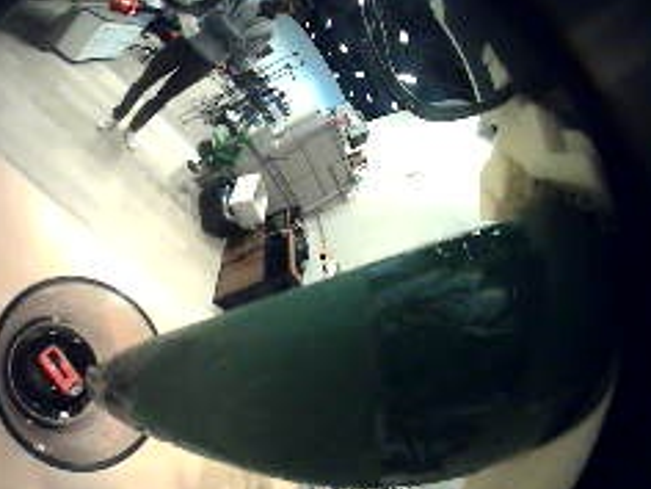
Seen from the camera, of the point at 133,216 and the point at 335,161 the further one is the point at 335,161.
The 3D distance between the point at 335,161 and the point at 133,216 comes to 1.8 meters.
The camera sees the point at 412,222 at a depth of 1.8 meters.
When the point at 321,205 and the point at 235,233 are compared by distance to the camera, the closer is the point at 235,233.
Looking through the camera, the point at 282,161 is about 1.9 meters away.
